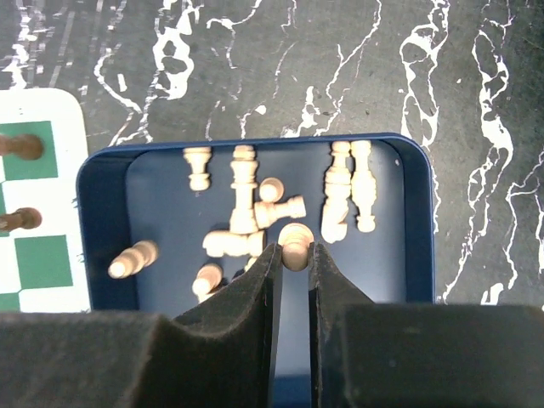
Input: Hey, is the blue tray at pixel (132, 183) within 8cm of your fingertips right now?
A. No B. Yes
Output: A
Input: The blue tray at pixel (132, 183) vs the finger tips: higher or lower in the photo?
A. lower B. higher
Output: B
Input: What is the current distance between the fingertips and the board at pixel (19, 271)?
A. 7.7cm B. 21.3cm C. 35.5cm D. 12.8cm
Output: B
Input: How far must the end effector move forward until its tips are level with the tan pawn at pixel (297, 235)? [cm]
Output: 0.8cm
